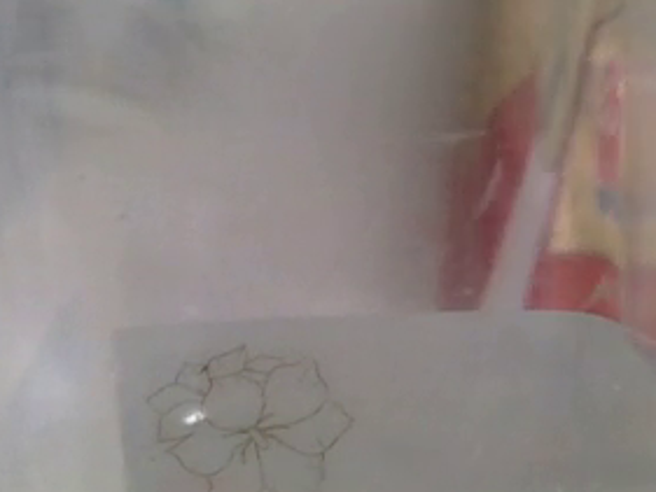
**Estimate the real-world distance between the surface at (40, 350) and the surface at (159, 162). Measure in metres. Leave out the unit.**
0.060

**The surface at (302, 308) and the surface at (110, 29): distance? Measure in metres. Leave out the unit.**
0.092

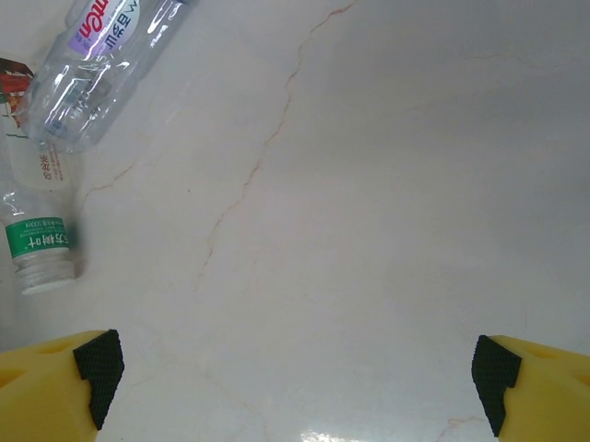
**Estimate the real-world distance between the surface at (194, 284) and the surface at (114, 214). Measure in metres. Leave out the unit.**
0.105

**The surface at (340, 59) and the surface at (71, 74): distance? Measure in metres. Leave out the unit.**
0.191

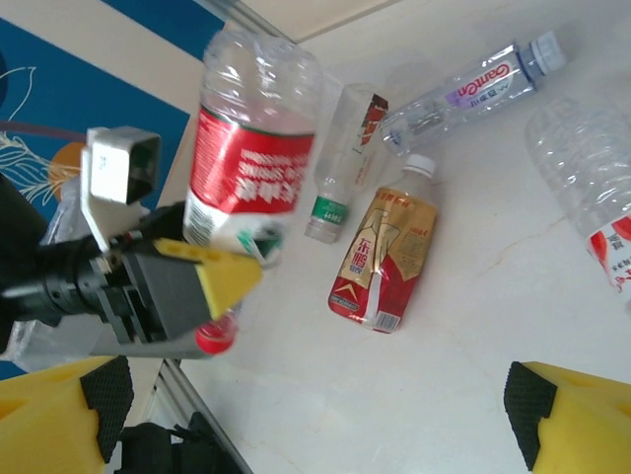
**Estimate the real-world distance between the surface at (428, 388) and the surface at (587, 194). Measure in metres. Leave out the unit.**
0.213

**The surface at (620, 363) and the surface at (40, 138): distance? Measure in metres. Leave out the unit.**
0.812

